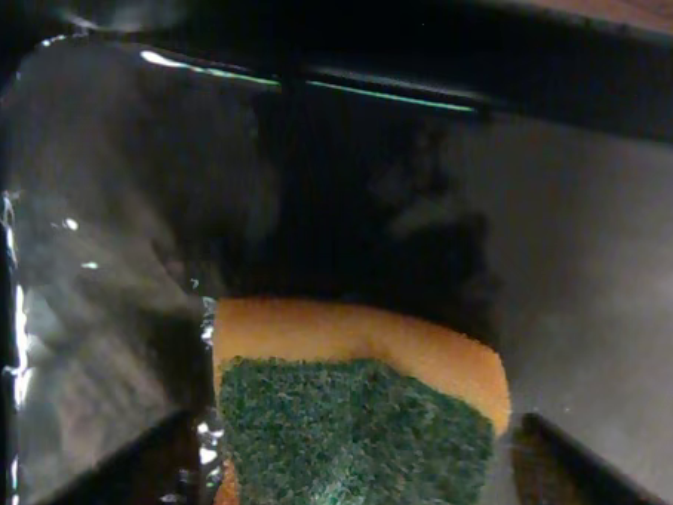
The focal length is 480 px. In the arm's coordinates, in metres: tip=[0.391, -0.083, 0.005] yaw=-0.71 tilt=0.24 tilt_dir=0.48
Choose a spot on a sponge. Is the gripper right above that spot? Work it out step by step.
Sponge: at (363, 400)
Where the gripper would land: (352, 437)
Error right in the image ≈ 0.001 m
Error up in the image ≈ 0.013 m
Image right, in the arm's axes = (cos(yaw), sin(yaw)) = (cos(-0.71), sin(-0.71)) = (0.758, -0.652)
Image up, in the arm's axes = (-sin(yaw), cos(yaw)) = (0.652, 0.758)
Move = error right × image right + error up × image up = 0.001 × (0.758, -0.652) + 0.013 × (0.652, 0.758) = (0.009, 0.009) m
Target = tip + move = (0.391, -0.083) + (0.009, 0.009) = (0.400, -0.074) m
Distance to move = √(0.009² + 0.009²) = 0.013 m
Lined up (within 0.02 m)? 0.013 < 0.02, so yes
